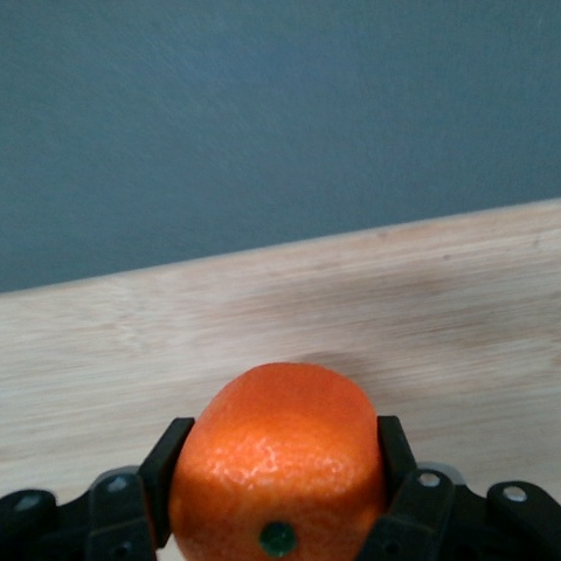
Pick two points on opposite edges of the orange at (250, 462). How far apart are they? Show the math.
Actual size ≈ 5.6 cm
Endpoints: (178, 462), (381, 462)
Size in pixels = 381 − 178 = 203 px
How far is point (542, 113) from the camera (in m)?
0.182
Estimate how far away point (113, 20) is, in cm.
18.0
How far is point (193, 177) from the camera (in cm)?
19.1
